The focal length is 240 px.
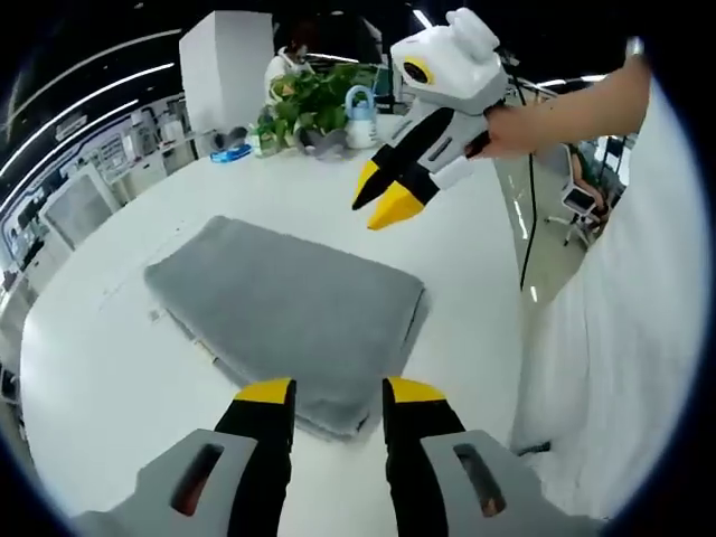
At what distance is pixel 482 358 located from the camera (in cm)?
18.7

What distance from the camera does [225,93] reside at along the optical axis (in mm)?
2126

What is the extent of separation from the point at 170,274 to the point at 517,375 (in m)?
0.435

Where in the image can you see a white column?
(222, 67)

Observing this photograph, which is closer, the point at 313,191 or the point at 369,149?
the point at 313,191

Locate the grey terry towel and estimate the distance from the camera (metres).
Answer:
(293,313), 0.233 metres

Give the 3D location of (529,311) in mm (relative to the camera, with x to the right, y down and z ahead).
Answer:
(213, 47, 217)

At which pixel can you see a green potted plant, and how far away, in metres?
(317,99), 0.551 metres

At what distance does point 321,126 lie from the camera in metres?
0.603

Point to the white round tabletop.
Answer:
(101, 369)

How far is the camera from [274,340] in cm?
21.0

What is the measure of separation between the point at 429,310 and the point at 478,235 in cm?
17.8

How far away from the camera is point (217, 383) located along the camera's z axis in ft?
0.587

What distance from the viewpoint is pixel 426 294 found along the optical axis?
248 millimetres

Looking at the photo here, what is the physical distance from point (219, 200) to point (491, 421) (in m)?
0.592

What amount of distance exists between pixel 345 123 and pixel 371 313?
1.935ft

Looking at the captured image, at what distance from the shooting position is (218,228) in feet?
1.152

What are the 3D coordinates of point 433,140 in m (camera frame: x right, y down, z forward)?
(0.076, -0.119, 0.181)

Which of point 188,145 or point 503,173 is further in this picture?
point 188,145

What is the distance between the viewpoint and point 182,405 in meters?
0.157
